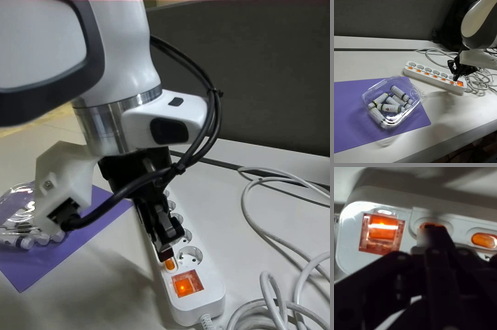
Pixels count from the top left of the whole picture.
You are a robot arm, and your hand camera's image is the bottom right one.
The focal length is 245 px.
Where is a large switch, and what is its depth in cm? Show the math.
Position in the image: (382, 233)
Endpoints: (361, 231), (402, 237)
Span in pixels = √((402 - 361)² + (237 - 231)²) = 41 px
Physical span ≈ 3.2 cm
Depth = focal length · physical span / span in pixels = 245 · 3.2 / 41 = 19.1 cm
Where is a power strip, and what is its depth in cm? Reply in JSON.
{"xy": [460, 210], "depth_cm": 19.3}
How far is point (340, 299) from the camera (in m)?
0.090
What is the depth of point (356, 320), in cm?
8.7
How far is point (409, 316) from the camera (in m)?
0.086
